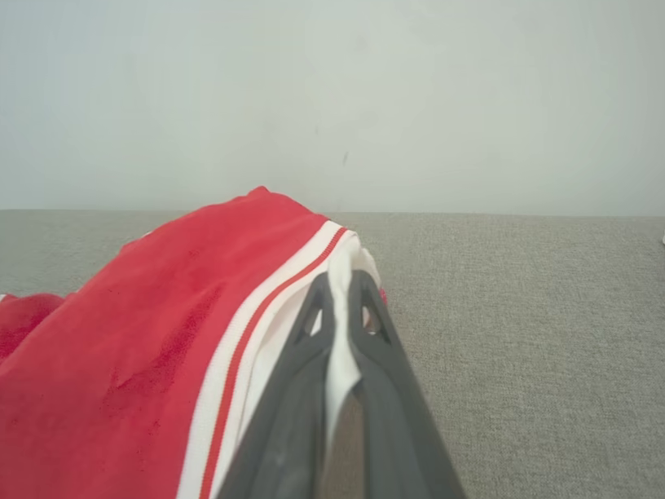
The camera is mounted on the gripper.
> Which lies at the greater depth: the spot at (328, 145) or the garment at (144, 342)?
The spot at (328, 145)
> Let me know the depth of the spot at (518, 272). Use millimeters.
About 270 millimeters
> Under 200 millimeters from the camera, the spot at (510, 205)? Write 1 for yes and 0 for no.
0
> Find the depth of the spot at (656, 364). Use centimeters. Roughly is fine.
About 19 centimeters
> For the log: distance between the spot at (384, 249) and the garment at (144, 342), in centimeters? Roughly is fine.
About 20 centimeters
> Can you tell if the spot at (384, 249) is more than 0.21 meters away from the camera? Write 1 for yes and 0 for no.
1
